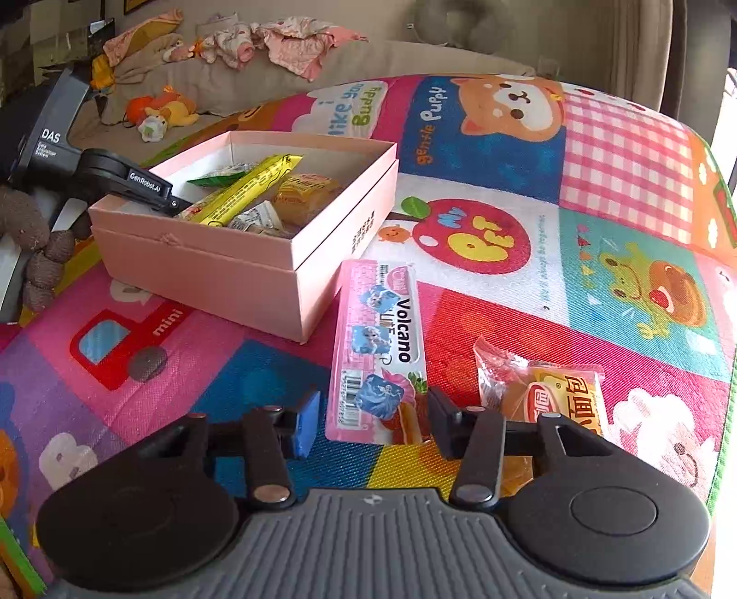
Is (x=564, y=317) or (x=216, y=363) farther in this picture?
(x=564, y=317)

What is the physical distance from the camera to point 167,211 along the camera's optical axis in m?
0.262

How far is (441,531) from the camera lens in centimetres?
4.7

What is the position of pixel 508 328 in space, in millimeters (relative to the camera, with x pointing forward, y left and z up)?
(220, -90, -12)

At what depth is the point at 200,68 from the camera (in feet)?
3.529

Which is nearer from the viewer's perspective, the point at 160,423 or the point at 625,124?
the point at 160,423

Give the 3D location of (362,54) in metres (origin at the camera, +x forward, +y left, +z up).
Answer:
(0.880, 0.040, 0.822)

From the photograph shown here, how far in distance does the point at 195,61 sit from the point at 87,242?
54.79 inches

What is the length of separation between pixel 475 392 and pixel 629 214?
326 millimetres

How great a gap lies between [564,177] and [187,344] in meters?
0.409

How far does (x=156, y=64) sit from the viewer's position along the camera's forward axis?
1.148m

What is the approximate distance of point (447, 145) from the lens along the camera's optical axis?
14.74 inches

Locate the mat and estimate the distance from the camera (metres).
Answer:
(484, 300), 0.239 metres

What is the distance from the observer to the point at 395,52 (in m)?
0.852

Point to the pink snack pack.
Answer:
(376,349)

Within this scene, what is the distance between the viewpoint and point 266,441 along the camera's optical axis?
74mm

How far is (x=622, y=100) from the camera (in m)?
0.341

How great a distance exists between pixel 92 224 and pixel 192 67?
4.814 ft

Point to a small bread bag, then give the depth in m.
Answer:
(552, 392), 0.136 m

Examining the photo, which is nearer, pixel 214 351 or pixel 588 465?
pixel 588 465
